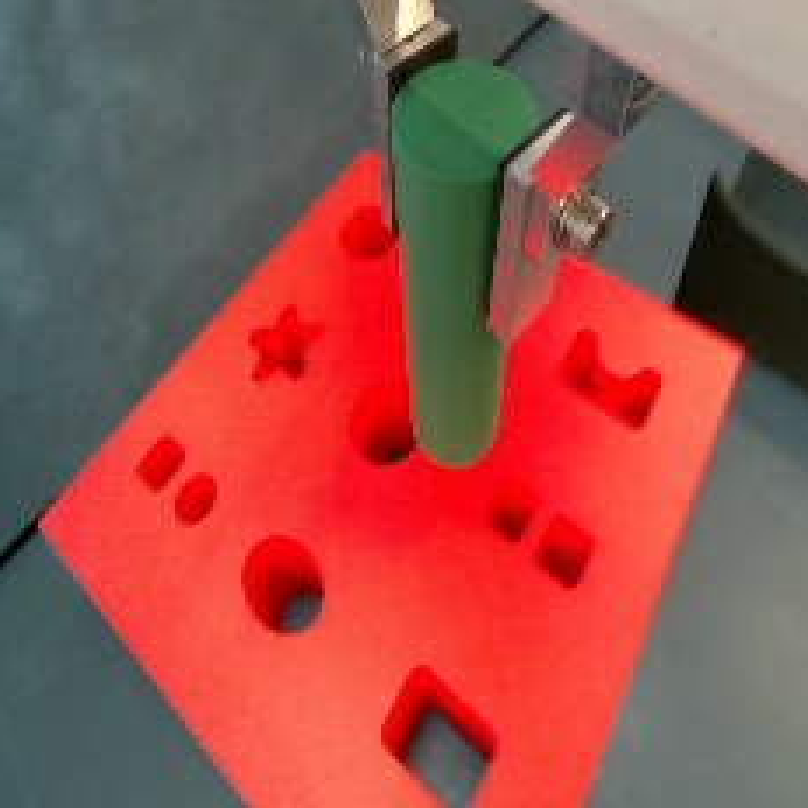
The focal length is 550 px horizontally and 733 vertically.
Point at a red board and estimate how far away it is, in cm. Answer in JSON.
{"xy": [508, 599], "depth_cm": 20.6}
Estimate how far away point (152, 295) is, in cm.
32.1
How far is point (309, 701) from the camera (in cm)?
19.5
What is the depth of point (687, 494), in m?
0.22
